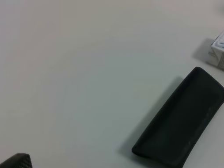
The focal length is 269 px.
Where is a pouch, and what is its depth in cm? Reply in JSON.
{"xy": [180, 120], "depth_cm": 38.5}
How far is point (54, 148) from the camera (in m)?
0.390
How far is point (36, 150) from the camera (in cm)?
38.8
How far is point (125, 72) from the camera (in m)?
0.477
